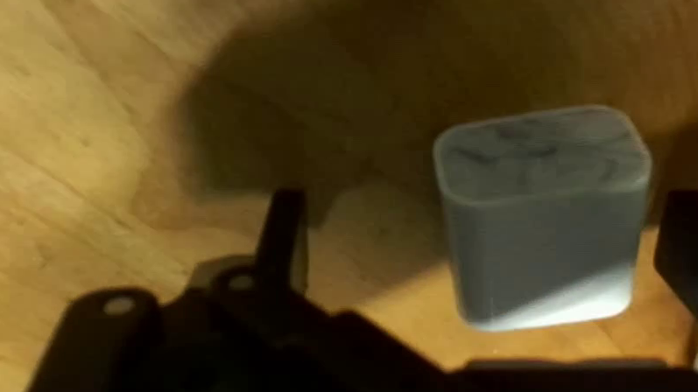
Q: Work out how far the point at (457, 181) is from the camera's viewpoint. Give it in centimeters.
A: Roughly 13.0 cm
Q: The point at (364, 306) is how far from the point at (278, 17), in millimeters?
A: Roughly 91 mm
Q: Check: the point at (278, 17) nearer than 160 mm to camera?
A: Yep
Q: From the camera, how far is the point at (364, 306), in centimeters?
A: Roughly 18.5 cm
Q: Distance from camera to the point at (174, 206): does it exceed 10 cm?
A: Yep
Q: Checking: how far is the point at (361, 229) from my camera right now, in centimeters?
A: Roughly 16.4 cm
